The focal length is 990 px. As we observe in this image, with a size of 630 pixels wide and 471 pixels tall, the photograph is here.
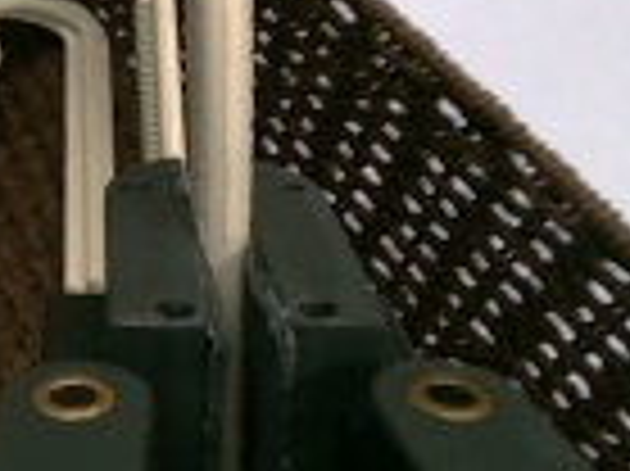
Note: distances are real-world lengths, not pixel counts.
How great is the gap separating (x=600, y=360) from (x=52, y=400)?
0.211m

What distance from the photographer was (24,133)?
36.1cm

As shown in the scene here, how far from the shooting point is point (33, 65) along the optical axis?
0.381 m

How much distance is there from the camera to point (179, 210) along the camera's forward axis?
3.92 inches

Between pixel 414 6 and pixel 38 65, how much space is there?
0.586ft

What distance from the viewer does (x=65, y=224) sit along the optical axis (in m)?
0.339

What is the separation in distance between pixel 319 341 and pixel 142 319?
1.4 cm

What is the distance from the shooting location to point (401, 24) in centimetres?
26.5

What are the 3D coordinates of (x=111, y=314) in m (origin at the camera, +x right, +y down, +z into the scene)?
(-0.017, 0.007, 0.080)

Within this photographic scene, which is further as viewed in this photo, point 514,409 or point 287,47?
point 287,47

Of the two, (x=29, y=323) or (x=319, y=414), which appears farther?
(x=29, y=323)

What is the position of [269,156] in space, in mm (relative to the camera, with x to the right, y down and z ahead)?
(-17, -27, 340)

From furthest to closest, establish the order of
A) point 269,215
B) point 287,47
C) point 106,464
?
1. point 287,47
2. point 269,215
3. point 106,464

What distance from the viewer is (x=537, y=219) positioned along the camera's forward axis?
25.8cm

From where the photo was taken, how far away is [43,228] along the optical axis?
0.339 metres

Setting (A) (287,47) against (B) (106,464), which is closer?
(B) (106,464)

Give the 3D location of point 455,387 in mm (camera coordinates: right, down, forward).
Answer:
(10, 11, 79)

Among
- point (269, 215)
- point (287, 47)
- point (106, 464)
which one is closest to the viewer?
point (106, 464)

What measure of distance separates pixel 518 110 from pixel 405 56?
0.183 m

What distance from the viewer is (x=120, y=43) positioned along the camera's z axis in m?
0.386

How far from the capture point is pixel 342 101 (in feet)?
0.974

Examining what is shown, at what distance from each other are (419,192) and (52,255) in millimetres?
129

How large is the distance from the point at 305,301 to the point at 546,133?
1.204 ft
